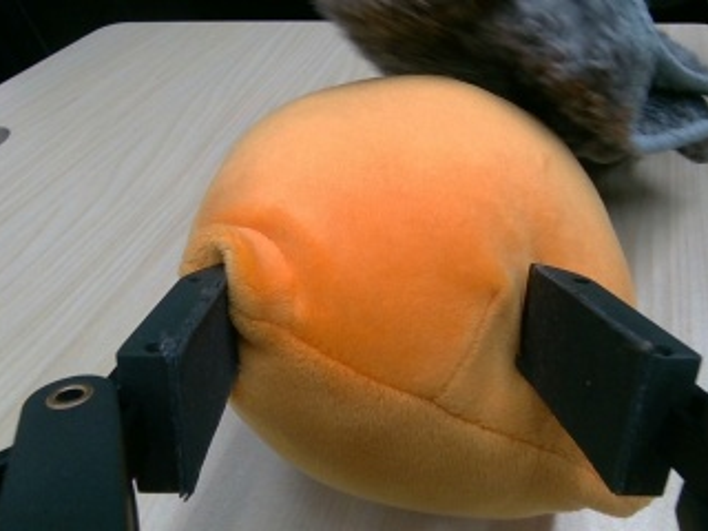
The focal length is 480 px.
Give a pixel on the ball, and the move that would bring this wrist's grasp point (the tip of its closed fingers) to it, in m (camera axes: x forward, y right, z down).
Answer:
[390, 299], offset (-0.028, 0.001, -0.001)

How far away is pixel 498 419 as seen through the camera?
9.1cm

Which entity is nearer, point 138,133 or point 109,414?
point 109,414

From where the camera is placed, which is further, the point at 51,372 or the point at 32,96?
the point at 32,96

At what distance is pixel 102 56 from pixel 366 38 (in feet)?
1.413

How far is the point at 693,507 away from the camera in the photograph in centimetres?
6.4

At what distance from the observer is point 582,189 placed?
0.107 meters

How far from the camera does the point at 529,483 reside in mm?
93

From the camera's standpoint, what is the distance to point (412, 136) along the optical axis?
0.097 meters

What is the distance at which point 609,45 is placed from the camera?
0.132 m

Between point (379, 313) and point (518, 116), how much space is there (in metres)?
0.058

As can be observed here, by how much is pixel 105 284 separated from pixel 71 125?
20.0cm

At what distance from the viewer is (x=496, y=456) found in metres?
0.091

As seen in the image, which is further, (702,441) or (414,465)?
(414,465)

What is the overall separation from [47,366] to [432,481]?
0.183 meters

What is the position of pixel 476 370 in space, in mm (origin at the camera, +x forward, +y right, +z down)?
(88, 22, 19)

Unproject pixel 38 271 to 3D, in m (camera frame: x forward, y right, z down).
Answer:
(0.245, -0.165, 0.003)

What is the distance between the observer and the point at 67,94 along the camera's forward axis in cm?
40.5
